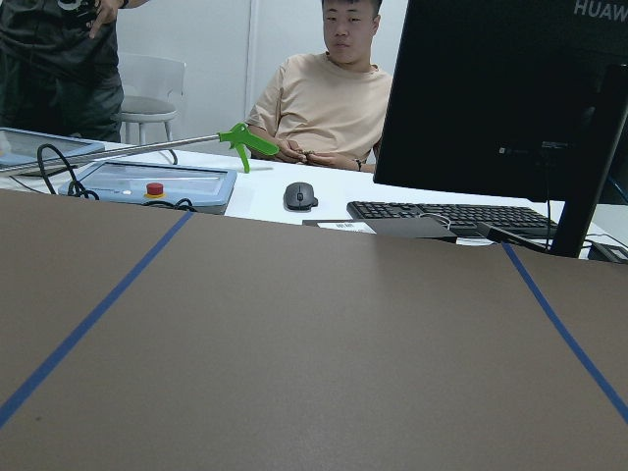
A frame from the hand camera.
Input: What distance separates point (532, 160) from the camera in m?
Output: 0.665 metres
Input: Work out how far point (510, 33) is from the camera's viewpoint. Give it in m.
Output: 0.586 metres
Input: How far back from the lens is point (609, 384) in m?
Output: 0.353 metres
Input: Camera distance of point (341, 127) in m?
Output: 1.443 metres
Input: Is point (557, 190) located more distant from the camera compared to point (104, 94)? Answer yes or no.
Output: no
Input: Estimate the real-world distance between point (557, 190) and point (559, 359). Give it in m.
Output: 0.396 metres
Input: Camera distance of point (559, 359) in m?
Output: 0.375 metres
